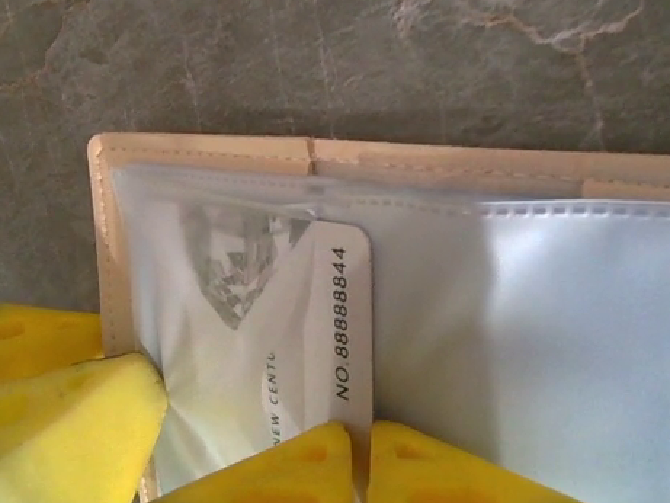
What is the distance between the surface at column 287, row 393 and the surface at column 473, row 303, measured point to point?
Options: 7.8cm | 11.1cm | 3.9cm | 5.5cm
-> 3.9cm
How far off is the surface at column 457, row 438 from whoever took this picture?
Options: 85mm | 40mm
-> 85mm
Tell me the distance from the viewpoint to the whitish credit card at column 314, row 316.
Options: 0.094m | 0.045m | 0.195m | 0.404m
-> 0.094m
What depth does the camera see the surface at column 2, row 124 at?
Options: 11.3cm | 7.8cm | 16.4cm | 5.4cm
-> 16.4cm
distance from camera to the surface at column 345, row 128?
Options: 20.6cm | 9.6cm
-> 9.6cm
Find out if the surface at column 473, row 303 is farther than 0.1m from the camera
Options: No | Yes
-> No
